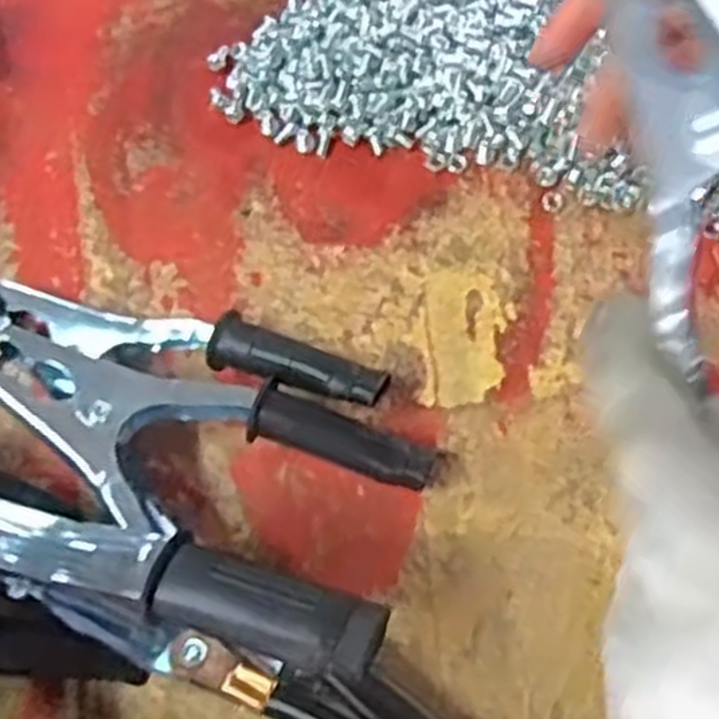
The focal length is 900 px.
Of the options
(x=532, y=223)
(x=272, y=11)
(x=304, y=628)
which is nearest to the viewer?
(x=304, y=628)

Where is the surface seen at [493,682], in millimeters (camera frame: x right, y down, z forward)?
(44, 103, 298)

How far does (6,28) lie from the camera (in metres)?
0.381

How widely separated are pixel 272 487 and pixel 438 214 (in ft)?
0.389

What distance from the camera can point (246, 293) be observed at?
0.340 m

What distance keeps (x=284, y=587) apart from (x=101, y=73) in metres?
0.239

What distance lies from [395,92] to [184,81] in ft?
0.290

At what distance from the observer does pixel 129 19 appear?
38.0cm

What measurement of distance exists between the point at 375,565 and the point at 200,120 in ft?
0.611

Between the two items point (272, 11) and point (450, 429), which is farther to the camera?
point (272, 11)

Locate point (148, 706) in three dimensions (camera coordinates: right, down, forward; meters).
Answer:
(-0.066, 0.109, 0.304)

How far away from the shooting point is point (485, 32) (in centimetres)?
34.6

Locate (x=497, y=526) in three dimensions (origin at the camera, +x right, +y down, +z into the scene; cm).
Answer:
(4.7, 5.6, 30.9)

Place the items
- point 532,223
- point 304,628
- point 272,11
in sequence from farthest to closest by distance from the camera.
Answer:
point 272,11 → point 532,223 → point 304,628

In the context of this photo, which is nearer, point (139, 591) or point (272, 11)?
point (139, 591)

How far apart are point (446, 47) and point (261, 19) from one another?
85mm

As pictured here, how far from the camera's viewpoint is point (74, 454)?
0.291 meters

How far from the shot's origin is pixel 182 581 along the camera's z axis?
244 mm

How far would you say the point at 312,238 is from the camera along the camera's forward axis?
0.344 meters

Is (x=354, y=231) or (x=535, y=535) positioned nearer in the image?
(x=535, y=535)

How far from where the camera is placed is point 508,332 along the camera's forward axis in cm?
32.7

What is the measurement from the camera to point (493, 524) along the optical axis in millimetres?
309

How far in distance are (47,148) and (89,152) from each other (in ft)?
0.057
